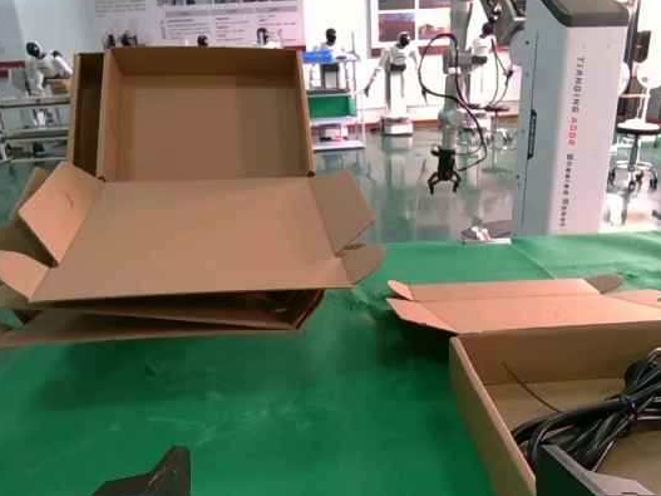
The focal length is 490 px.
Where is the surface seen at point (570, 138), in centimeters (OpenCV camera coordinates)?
(83.7, -38.2, 170.5)

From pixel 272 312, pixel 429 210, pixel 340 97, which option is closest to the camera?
pixel 272 312

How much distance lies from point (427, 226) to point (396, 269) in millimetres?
2690

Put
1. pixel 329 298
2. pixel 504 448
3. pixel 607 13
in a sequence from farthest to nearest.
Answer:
pixel 607 13
pixel 329 298
pixel 504 448

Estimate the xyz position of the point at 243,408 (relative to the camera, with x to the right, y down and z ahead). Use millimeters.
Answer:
(-73, 136, 417)

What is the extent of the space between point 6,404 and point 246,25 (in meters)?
5.743

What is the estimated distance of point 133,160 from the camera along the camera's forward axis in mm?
634

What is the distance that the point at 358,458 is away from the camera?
0.359 metres

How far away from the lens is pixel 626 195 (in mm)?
3855

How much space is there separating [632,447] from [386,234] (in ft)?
9.377

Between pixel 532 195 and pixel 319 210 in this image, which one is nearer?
pixel 319 210

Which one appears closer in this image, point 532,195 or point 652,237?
point 652,237

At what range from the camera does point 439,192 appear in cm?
400.0

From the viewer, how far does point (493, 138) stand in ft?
16.309

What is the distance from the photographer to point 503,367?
0.418 metres

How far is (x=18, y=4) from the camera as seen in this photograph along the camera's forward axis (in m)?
5.071

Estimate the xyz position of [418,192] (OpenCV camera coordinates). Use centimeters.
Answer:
(71.6, -45.0, 401.3)

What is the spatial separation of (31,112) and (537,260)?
5.722 meters

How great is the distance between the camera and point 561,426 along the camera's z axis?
33.9 cm

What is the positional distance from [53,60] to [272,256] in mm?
5544

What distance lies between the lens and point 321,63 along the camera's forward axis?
4.833 m

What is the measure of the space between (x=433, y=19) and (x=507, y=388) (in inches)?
234.72
